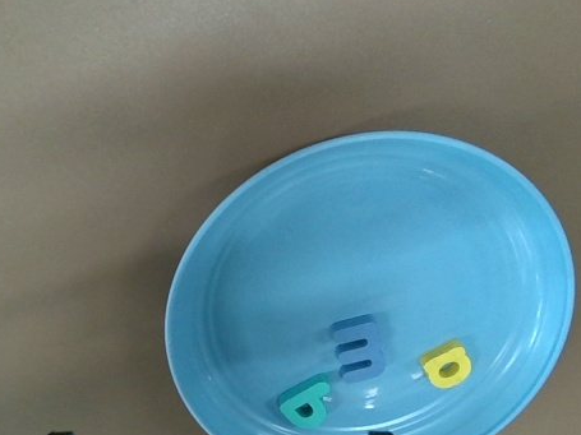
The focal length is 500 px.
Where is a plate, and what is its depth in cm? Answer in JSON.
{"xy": [378, 225], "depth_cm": 23.7}
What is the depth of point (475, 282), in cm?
25.2
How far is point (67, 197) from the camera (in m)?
0.23
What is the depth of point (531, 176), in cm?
23.7
